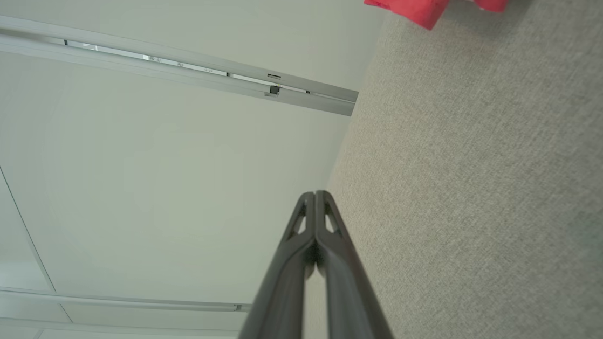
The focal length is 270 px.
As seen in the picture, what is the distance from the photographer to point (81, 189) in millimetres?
710

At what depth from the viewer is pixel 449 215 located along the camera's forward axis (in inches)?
7.00

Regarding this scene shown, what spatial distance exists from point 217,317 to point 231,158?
2.344ft

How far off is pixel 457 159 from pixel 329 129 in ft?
1.836

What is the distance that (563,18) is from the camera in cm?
12.6

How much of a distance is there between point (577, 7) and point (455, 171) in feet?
0.339

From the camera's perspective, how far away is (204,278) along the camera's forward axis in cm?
94.1

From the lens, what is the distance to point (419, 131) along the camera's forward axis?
22.4cm

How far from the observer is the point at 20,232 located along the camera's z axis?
752mm

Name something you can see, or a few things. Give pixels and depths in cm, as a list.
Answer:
- garment [431, 1]: 14.7 cm

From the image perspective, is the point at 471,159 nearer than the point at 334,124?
Yes

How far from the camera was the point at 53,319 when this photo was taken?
3.088 feet

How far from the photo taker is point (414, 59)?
25.4cm

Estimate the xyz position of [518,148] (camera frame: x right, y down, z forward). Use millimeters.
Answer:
(117, -11, 139)

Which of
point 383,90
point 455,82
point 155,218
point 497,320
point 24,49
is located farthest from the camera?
point 155,218

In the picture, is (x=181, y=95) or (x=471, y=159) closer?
(x=471, y=159)

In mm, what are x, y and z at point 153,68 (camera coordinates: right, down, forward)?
(-325, -223, 589)

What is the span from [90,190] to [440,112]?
2.815ft
